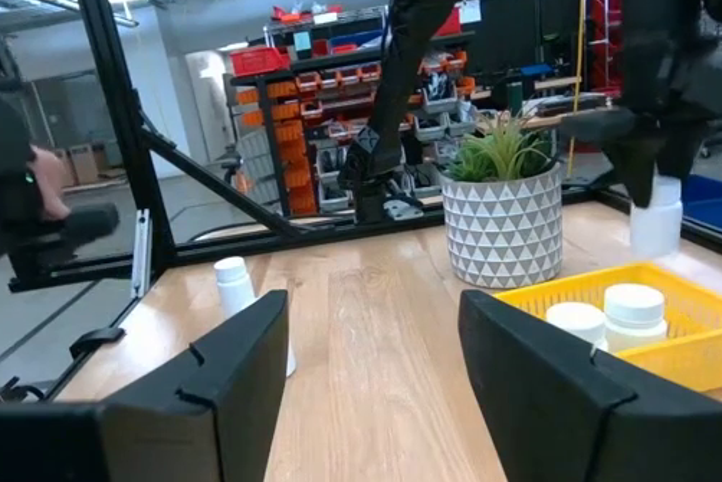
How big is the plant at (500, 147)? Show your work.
Actual size ≈ 9.5 cm
Edges: (459, 150), (548, 144)
Size in the image = sqrt((548 - 459)^2 + (150 - 144)^2) = 89 px
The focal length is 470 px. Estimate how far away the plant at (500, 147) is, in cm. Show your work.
Depth = focal length * actual size / size in the image = 470 * 9.5 / 89 = 50.2 cm
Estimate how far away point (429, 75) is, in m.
2.150
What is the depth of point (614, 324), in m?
0.331
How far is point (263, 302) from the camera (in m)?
0.096
